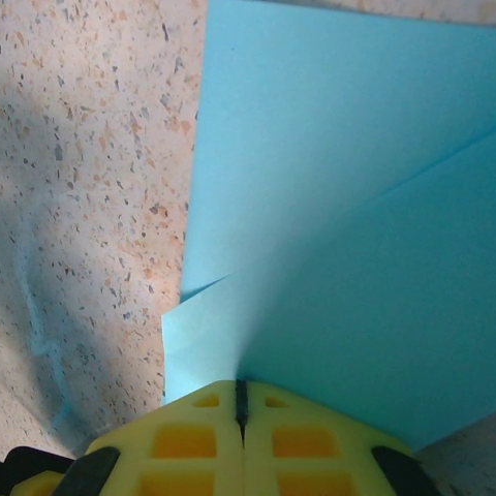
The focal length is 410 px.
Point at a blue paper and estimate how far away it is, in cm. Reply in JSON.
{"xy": [420, 320], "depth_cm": 6.3}
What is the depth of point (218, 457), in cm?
6.1
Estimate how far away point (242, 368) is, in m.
0.091
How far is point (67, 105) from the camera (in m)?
0.107
